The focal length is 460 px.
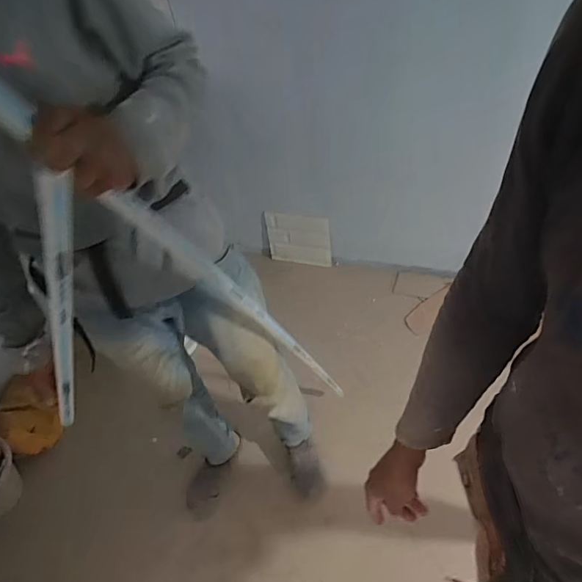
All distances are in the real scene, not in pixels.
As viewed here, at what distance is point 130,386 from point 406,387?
92.3cm

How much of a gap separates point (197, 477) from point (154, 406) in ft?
1.114

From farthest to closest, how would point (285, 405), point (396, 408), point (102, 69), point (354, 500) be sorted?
point (396, 408) > point (354, 500) > point (285, 405) > point (102, 69)

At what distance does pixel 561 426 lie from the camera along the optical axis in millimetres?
284

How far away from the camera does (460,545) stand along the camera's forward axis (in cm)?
116.6

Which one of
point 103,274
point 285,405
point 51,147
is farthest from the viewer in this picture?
point 285,405

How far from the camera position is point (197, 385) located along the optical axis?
3.794 ft

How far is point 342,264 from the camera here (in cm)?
185.2

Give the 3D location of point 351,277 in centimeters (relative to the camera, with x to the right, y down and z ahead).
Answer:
(24.1, -5.5, 179.9)

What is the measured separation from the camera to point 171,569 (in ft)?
3.929

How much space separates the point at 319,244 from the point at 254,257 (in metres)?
0.276

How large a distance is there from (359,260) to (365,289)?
0.494 feet

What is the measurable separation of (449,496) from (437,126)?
36.38 inches

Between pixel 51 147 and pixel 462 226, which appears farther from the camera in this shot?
pixel 462 226

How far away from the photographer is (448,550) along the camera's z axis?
3.829ft

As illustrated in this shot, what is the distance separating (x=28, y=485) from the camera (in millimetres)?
1457

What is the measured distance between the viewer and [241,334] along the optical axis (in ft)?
2.905

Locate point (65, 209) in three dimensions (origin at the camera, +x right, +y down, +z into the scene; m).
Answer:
(-0.208, -0.075, 0.423)

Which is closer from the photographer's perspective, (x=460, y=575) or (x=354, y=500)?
(x=460, y=575)

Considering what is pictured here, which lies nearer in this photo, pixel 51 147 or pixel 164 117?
pixel 51 147

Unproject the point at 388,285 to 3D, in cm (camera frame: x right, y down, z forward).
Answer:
(37.4, -2.2, 174.0)

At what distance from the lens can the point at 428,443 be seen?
1.830 ft

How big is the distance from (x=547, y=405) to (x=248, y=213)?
5.264ft
